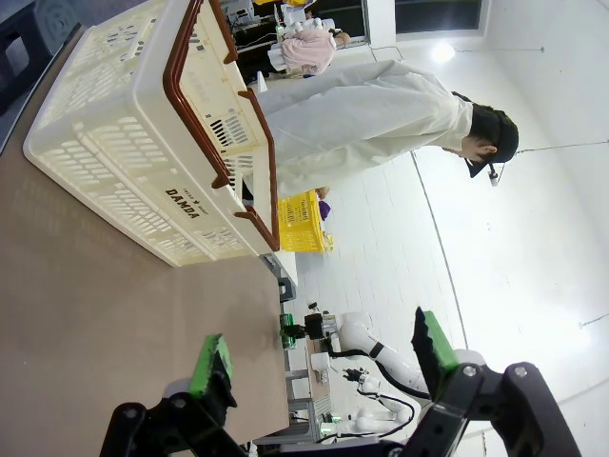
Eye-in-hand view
Tell me the distance from the viewpoint to pixel (239, 318). Answer in m. -> Approx. 0.89 meters
What depth would a depth sensor at the camera report for pixel (96, 183), in m? -> Approx. 0.35 meters
Is pixel (31, 52) nearer than 0.15 meters to the camera or not? Answer yes or no. -> No
Tell me the distance from the viewpoint to pixel (536, 173). Answer in m. -> Approx. 3.99 meters
Need depth of pixel (525, 131) from the camera. Answer in m. -> Approx. 4.10 meters
